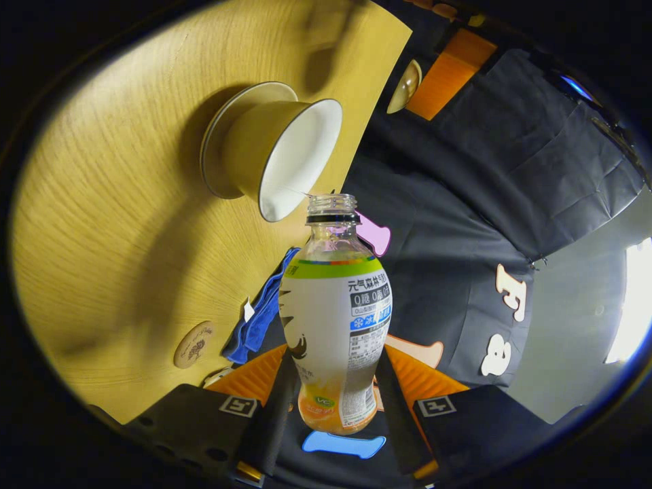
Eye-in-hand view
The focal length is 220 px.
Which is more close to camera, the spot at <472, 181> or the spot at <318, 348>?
The spot at <318, 348>
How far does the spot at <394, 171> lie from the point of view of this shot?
86.2 centimetres
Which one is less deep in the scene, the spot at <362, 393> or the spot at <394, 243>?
The spot at <362, 393>
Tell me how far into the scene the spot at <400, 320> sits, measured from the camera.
66.2 centimetres
